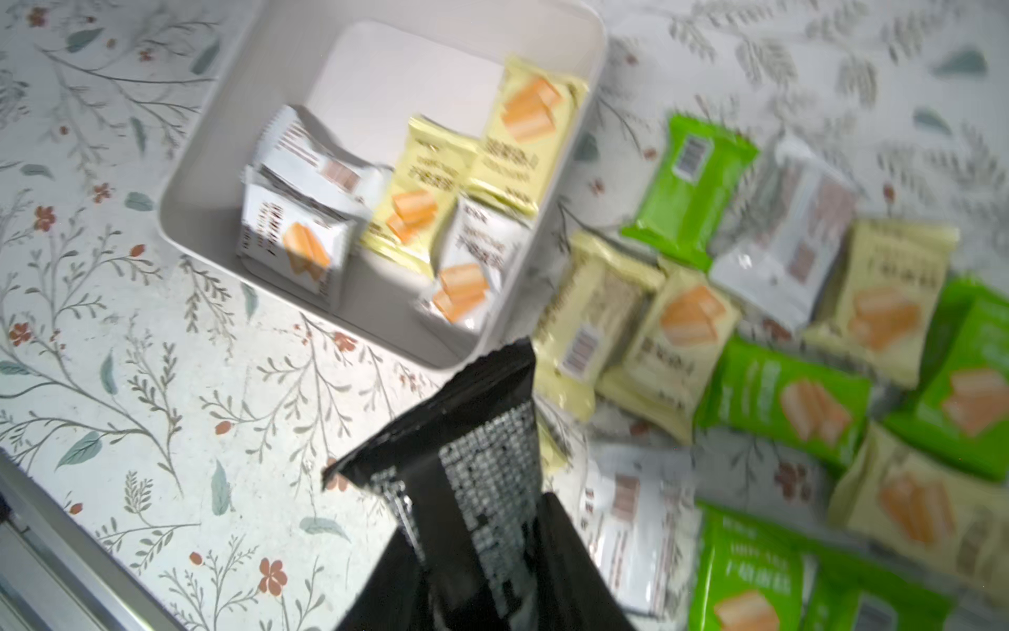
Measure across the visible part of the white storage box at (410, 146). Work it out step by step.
Actual size ≈ 19.0 cm
Edge pixels: (230, 69), (553, 207)
Size in pixels = √((553 - 230)² + (207 - 69)²) = 351 px
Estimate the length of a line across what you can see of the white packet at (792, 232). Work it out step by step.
Actual size ≈ 8.3 cm
Edge pixels: (754, 305), (829, 163)
Size in pixels = √((829 - 754)² + (305 - 163)²) = 161 px
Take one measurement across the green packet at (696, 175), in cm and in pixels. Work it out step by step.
Actual size ≈ 7.6 cm
Edge pixels: (663, 253), (718, 126)
Size in pixels = √((718 - 663)² + (253 - 126)²) = 138 px
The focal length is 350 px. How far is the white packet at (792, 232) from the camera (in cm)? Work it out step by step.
Distance from the camera = focal length · actual size / size in pixels = 350 · 8.3 / 161 = 18.0 cm
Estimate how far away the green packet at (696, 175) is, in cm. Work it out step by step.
Distance from the camera = focal length · actual size / size in pixels = 350 · 7.6 / 138 = 19.3 cm
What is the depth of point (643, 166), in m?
0.22
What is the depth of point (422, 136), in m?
0.22
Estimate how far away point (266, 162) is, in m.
0.22
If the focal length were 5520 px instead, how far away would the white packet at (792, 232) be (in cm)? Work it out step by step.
Distance from the camera = focal length · actual size / size in pixels = 5520 · 8.3 / 161 = 284.6 cm
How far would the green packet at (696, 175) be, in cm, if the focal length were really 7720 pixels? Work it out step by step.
Distance from the camera = focal length · actual size / size in pixels = 7720 · 7.6 / 138 = 425.2 cm
